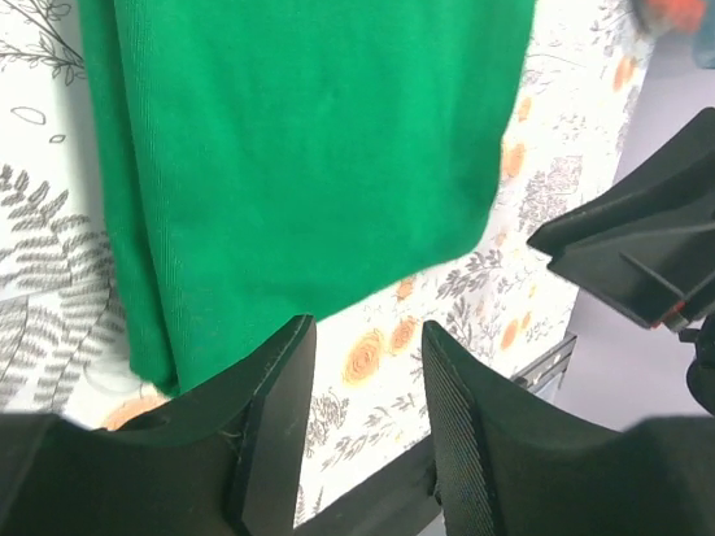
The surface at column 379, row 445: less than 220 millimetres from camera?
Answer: no
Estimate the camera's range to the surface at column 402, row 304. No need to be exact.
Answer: 335 millimetres
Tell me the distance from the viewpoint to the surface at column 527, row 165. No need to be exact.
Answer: 422 millimetres
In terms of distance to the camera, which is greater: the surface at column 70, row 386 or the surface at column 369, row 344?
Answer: the surface at column 369, row 344
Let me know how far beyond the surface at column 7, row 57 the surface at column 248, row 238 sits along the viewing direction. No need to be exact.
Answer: 55 millimetres
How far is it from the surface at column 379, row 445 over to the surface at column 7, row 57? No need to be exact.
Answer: 324 millimetres
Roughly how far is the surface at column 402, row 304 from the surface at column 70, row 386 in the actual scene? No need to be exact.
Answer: 206 millimetres
